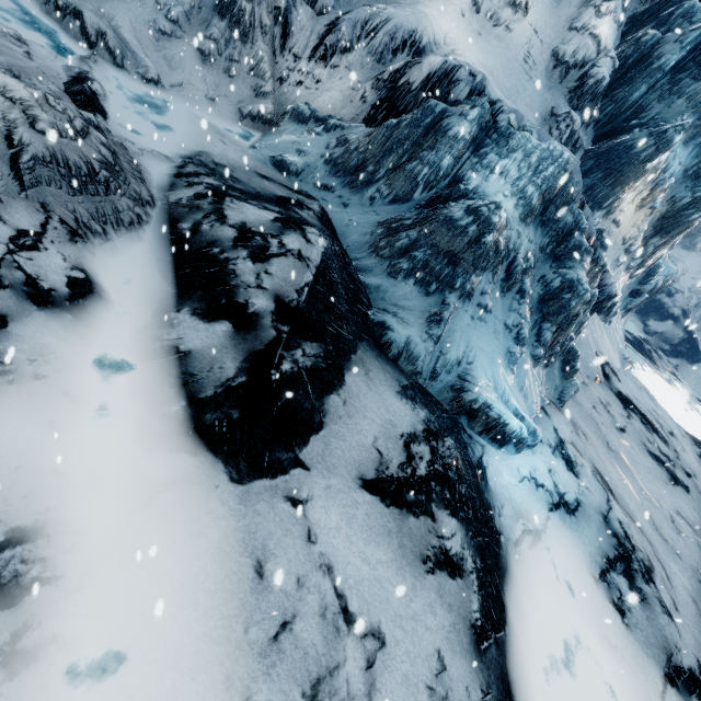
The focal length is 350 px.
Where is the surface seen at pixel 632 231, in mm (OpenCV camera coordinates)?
(17301, -7290, 21500)

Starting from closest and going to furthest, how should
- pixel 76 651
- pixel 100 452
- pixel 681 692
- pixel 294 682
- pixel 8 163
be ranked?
pixel 76 651
pixel 294 682
pixel 100 452
pixel 8 163
pixel 681 692

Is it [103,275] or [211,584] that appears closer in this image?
[211,584]

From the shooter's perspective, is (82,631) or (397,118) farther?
(397,118)

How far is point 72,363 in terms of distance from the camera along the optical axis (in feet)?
14.4

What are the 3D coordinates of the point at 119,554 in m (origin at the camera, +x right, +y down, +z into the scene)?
(-2.41, 2.13, 3.66)

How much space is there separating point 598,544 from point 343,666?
7.88 meters

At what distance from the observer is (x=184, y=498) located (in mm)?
4203

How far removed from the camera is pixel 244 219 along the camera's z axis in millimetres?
6797

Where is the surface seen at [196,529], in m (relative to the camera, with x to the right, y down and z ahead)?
(-1.79, 2.08, 4.07)

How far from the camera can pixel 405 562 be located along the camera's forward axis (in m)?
4.91

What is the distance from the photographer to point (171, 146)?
8336mm

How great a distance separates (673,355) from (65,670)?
5923 cm

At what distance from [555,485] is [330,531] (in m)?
7.05

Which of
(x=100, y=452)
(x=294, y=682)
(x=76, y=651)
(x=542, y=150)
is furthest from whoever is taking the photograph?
(x=542, y=150)

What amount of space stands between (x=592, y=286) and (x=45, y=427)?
16868 millimetres

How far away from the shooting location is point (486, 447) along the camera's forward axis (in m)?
8.24

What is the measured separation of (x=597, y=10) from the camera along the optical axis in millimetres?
18797

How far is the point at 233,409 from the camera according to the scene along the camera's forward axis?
4789 mm

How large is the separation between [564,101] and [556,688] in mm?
23856

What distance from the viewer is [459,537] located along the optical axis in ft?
18.3

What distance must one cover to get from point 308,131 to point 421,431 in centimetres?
1035

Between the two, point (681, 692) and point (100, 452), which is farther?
point (681, 692)
